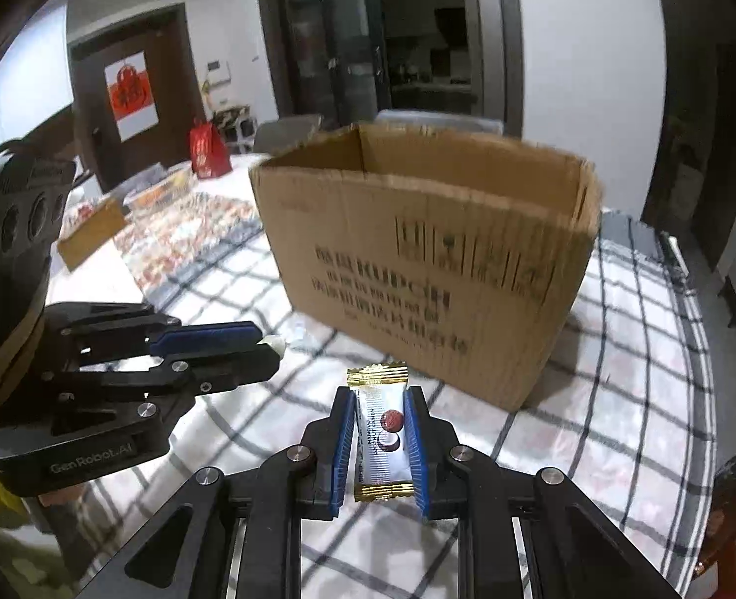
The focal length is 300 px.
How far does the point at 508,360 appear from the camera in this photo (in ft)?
0.53

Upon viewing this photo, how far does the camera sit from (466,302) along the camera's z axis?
155 mm

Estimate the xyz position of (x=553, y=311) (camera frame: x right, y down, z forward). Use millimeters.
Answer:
(86, 5, 124)

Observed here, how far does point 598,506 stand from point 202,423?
0.32 m

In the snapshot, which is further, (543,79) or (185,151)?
(185,151)

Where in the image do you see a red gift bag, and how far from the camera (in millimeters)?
(208, 151), 768 millimeters

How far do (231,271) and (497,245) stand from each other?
0.36 m

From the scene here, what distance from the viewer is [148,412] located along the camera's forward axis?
74 millimetres

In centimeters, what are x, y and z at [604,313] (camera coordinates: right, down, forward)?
(24.6, 1.1, 24.7)

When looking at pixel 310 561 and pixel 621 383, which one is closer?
pixel 310 561

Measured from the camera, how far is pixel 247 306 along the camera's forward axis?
32.3 cm

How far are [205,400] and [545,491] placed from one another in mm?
266

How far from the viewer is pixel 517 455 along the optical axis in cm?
17.0

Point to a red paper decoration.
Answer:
[129,91]

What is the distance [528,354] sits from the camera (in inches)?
5.87

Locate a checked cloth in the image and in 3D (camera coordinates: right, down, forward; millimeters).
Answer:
(621, 368), at (227, 59, 198)

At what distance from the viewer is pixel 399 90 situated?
287.1 centimetres

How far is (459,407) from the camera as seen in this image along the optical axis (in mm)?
207

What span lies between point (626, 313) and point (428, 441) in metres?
0.31

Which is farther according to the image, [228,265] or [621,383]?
[228,265]
